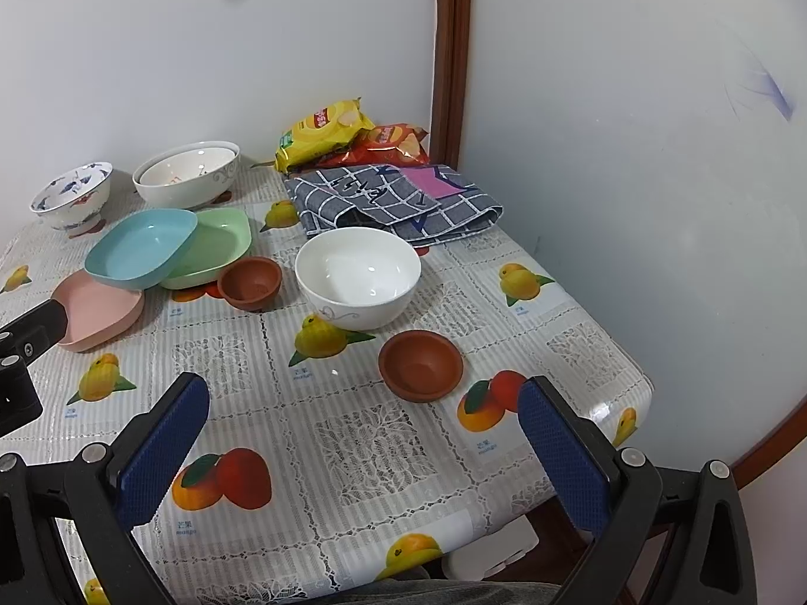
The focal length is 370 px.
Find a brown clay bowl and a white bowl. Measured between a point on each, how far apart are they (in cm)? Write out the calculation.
Brown clay bowl: at (420, 365), depth ≈ 32.1 cm
White bowl: at (358, 277), depth ≈ 40.1 cm
Offset in the image plane ≈ 9.8 cm
Depth offset = 40.1 - 32.1 = 8.0 cm
Straight-line distance = sqrt(offset in the image plane^2 + depth offset^2) = sqrt(9.8^2 + 8.0^2) = 12.7 cm
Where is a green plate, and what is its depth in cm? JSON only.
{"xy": [224, 234], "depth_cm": 48.0}
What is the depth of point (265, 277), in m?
0.396
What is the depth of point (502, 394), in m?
0.302
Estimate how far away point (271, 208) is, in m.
0.533
